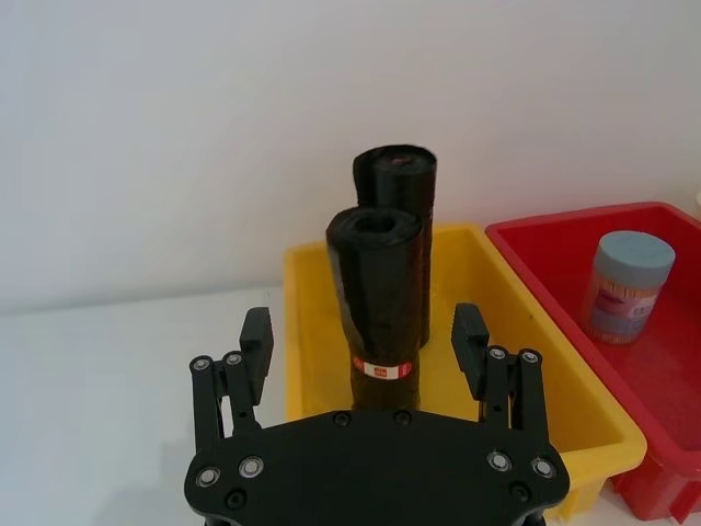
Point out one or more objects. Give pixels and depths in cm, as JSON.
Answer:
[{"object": "garbage bag", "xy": [375, 287], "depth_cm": 22.2}]

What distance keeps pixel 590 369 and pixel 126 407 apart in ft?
1.095

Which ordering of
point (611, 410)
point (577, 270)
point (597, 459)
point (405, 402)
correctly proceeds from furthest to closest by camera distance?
point (577, 270), point (405, 402), point (611, 410), point (597, 459)

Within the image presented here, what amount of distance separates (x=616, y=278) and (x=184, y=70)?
0.383 m

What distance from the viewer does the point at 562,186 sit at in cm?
44.4

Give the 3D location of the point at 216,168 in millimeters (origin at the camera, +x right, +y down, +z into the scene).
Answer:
(-124, -89, 399)

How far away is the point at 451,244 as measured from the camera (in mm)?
429

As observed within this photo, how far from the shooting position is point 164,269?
0.455m

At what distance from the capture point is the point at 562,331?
295 mm

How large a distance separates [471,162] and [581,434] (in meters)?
0.255

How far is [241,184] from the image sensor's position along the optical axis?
412 millimetres

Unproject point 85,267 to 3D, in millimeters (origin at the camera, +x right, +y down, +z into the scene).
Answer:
(-270, 3, 438)

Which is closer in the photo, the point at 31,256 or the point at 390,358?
the point at 390,358

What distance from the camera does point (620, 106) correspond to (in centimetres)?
40.5

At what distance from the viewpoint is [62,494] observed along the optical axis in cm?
27.6

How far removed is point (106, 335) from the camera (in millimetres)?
401

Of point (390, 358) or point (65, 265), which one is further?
point (65, 265)

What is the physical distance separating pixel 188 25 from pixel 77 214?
0.206 meters
